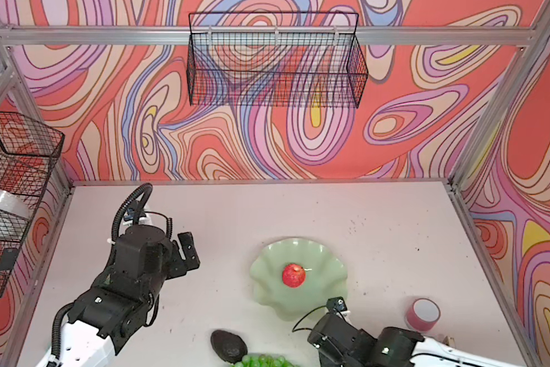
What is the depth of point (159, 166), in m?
1.232
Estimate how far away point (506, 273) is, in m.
1.068
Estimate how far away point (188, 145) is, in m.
1.182
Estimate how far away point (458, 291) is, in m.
1.013
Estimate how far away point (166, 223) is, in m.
0.660
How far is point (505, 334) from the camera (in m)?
0.939
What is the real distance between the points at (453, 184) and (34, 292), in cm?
124.5
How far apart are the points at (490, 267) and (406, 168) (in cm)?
36.8
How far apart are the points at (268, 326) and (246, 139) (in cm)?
53.9
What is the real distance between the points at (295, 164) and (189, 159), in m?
0.320
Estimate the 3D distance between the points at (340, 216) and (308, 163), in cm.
19.3
